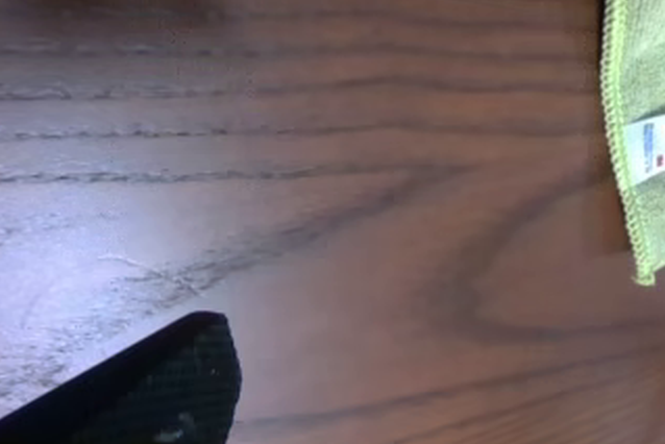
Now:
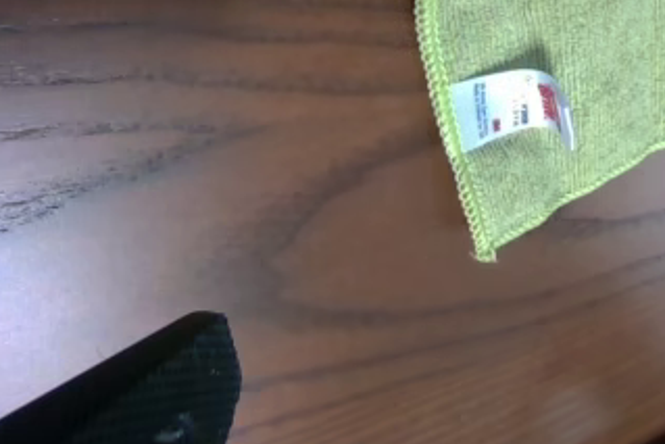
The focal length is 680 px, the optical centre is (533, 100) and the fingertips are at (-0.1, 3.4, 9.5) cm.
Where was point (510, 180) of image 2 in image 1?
out of view
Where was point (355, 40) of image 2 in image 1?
[548, 88]
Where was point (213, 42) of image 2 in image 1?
[440, 94]
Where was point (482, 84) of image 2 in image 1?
[651, 124]
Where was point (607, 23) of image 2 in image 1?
out of view
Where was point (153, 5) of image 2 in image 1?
[397, 64]
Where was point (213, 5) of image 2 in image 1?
[442, 62]
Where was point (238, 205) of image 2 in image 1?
[448, 234]
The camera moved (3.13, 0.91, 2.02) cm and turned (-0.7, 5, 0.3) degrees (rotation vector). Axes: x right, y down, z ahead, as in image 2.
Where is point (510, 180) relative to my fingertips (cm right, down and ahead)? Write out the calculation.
In image 1: out of view, so can't triangulate
Depth ≈ 20.4 cm
Right of the camera = (x - centre x) · depth / focal length = (510 - 533) · 20.4 / 680 = -0.7 cm
Down from the camera = (y - centre y) · depth / focal length = (180 - 100) · 20.4 / 680 = 2.4 cm
Offset = (right, down, depth) - fingertips = (-0.7, 2.4, 20.4) - (-0.1, 3.4, 9.5) = (-0.6, -1.0, 10.9) cm
Would the fingertips close on that exact spot? no
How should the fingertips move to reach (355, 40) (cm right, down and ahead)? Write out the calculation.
In image 1: (548, 88)
Lens distortion: small
Without the rotation = (548, 88) rotated by (0.7, -5, -0.3) degrees = (489, 80)
Parallax in x = 489 - 355 = 134 px
Pixels from centre = 489 - 533 = -44 px
Depth = (focal length · move right - pixels from centre · move ahead) / parallax = (680 · 3.13 - (-44) · 2.02) / 134 = (2128.4 - (-88.88)) / 134 = 2217.28 / 134 = 16.5 cm
Right of the camera = (x - centre x) · depth / focal length = (355 - 533) · 16.5 / 680 = -4.3 cm
Down from the camera = (y - centre y) · depth / focal length = (40 - 100) · 16.5 / 680 = -1.5 cm
Offset = (right, down, depth) - fingertips = (-4.3, -1.5, 16.5) - (-0.1, 3.4, 9.5) = (-4.2, -4.9, 7.0) cm
Would the fingertips close on that exact spot? no
